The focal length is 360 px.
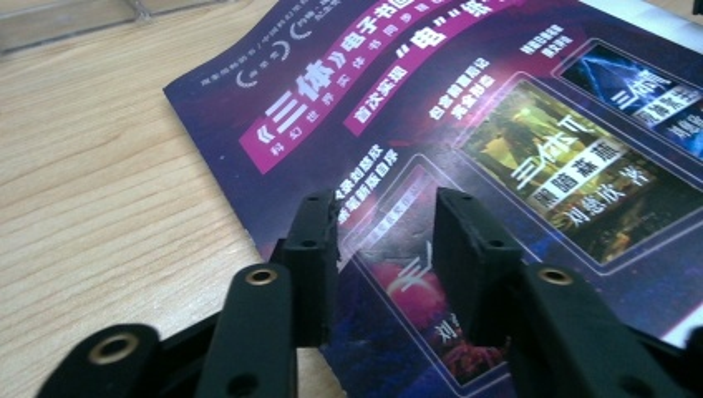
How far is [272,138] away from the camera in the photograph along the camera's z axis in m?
0.153

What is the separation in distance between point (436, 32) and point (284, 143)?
0.257 feet

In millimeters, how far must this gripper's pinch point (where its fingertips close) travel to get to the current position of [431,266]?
21

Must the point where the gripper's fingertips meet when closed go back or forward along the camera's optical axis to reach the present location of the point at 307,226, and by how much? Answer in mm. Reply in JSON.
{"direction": "back", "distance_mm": 32}

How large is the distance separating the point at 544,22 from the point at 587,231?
8.9 cm

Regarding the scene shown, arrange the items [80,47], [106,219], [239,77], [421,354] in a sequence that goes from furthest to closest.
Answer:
[80,47] → [239,77] → [106,219] → [421,354]

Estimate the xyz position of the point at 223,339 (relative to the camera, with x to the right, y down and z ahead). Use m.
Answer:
(-0.019, 0.021, 0.053)

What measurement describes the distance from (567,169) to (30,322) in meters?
0.177

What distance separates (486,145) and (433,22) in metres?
0.063

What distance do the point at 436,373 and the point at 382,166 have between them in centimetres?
7.0

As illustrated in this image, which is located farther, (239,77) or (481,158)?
(239,77)

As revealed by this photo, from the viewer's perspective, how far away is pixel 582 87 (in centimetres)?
12.5

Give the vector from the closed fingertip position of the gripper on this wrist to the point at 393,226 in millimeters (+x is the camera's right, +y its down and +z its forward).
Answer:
(4, 1, 8)

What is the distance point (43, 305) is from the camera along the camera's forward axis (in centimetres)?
11.6

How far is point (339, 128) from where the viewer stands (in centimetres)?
14.5

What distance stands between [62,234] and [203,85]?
0.292 feet

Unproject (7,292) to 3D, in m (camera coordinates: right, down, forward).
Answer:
(-0.114, 0.031, 0.118)

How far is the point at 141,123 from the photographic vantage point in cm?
17.1

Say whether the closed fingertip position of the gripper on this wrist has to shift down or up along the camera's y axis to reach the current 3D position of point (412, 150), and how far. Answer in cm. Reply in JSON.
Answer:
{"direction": "up", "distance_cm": 2.5}

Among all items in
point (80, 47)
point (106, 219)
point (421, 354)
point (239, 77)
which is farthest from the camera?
point (80, 47)

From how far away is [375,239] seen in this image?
0.120 meters

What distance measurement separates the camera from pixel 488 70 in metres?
0.135

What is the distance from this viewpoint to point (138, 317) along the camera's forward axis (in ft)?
0.378

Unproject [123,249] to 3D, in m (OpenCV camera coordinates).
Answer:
(-0.083, 0.018, 0.130)

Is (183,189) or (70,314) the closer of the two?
(70,314)

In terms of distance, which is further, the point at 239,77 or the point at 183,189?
the point at 239,77

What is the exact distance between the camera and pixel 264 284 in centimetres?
6.7
